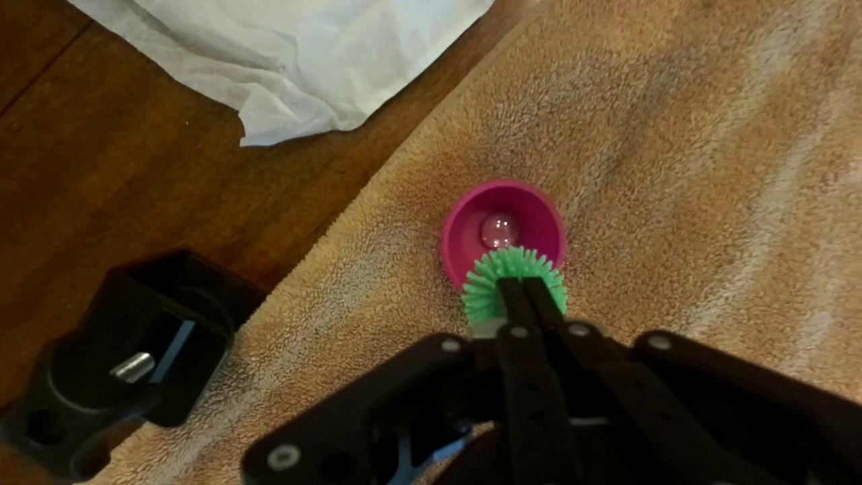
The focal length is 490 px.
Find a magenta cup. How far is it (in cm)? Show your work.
Location: (504, 216)
Endpoints: (441, 243), (559, 217)
Apparent size = sqrt((559 - 441)^2 + (243 - 217)^2) = 121 px
Physical size: about 5.8 cm
Depth = focal length * physical size / apparent size = 490 * 5.8 / 121 = 23.5 cm
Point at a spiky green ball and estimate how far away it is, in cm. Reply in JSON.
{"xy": [510, 261], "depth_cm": 17.8}
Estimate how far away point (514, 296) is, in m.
0.150
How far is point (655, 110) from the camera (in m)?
0.259
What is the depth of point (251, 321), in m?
0.258
